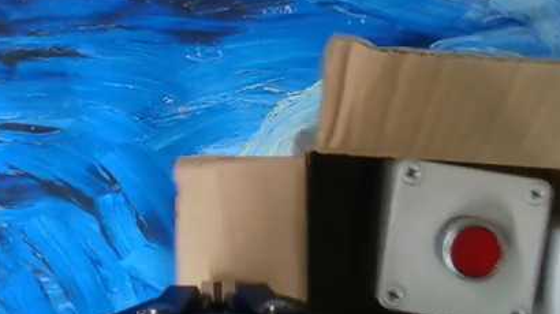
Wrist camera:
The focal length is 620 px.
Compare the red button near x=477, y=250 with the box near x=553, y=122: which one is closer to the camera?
The box is nearer.
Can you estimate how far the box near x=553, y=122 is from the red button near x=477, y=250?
roughly 8.3 centimetres
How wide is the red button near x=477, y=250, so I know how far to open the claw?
Close to 2.3 centimetres.
